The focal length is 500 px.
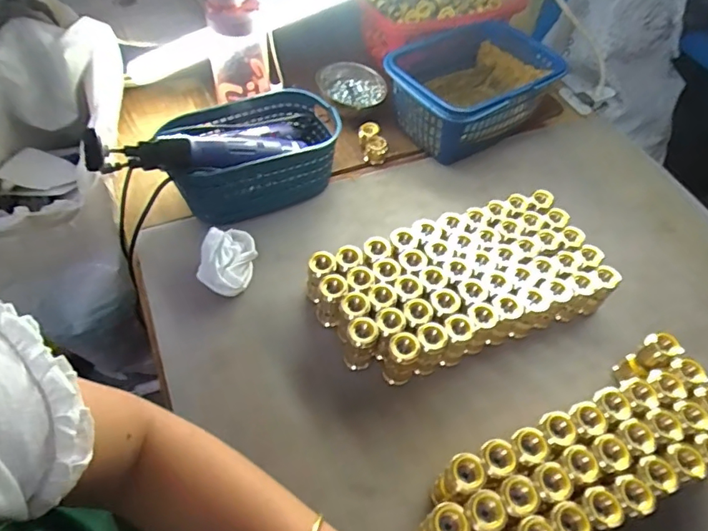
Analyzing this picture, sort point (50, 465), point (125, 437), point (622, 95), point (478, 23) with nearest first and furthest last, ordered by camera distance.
1. point (50, 465)
2. point (125, 437)
3. point (478, 23)
4. point (622, 95)

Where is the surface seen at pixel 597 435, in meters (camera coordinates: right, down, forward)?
(0.218, 0.152, 0.448)

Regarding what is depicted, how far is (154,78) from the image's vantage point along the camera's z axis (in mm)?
809

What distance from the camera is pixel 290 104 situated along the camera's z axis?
2.276 ft

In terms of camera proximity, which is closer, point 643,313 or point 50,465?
point 50,465

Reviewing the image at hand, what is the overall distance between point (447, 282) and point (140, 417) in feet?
1.125

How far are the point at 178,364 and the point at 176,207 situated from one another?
28.6 centimetres

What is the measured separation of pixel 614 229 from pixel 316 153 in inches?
16.81

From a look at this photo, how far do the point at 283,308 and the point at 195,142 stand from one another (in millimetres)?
219

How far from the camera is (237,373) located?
0.540 m

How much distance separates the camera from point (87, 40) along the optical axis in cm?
66.7

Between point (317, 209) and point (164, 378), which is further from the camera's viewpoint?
point (317, 209)

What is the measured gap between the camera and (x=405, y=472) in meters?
0.482

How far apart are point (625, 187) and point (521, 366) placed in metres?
0.359

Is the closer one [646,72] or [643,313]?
[643,313]

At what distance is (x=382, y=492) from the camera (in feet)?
1.549

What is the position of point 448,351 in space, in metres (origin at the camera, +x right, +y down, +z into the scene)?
(0.100, 0.091, 0.531)

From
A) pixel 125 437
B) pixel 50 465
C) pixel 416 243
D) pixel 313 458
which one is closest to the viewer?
pixel 50 465

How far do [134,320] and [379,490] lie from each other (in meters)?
0.466

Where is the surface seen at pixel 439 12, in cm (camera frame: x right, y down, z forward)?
(13.6, -40.0, 79.0)

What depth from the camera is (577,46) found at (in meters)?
1.050

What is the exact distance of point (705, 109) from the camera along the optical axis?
52.78 inches

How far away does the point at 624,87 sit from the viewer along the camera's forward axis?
41.02 inches
